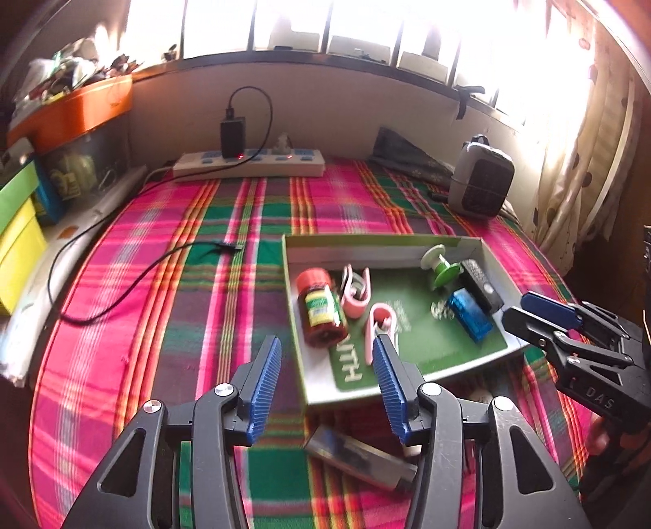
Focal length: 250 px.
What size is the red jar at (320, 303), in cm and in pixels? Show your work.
Actual size ≈ 6.2 cm
Edges: (315, 268), (328, 347)
Apparent size = √((328 - 315)² + (347 - 268)²) = 80 px
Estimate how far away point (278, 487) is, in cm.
11.2
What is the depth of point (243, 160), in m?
0.36
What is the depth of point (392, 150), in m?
0.46
